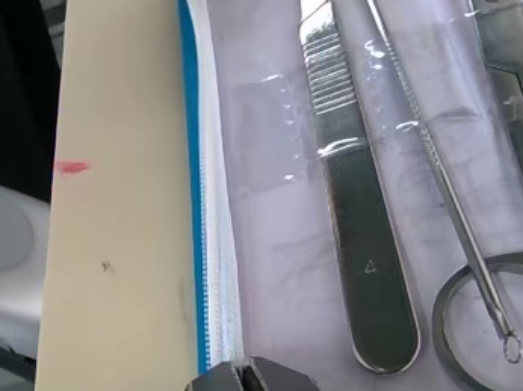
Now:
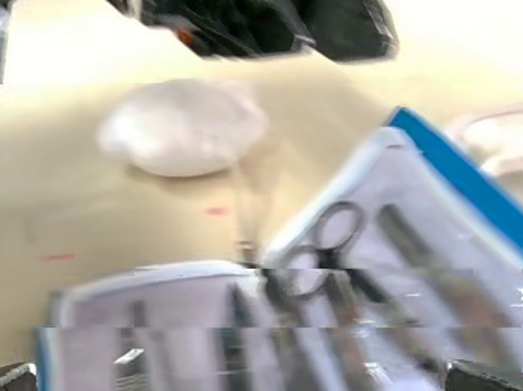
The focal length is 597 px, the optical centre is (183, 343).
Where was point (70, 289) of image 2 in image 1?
out of view
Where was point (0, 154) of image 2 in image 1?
out of view
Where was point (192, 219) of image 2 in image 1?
out of view
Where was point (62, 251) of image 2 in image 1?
out of view
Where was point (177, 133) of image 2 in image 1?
out of view
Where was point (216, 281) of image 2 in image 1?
out of view
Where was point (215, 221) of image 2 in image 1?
out of view
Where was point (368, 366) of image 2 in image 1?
out of view
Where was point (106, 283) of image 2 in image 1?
out of view
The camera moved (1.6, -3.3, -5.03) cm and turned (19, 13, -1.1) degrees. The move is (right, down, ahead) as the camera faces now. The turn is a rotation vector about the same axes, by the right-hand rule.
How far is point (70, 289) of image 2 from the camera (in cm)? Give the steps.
Same point in image 1: out of view, so can't triangulate
Estimated depth ~ 26.6 cm
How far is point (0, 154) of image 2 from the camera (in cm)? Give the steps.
Same point in image 1: out of view, so can't triangulate
Estimated depth ~ 37.1 cm
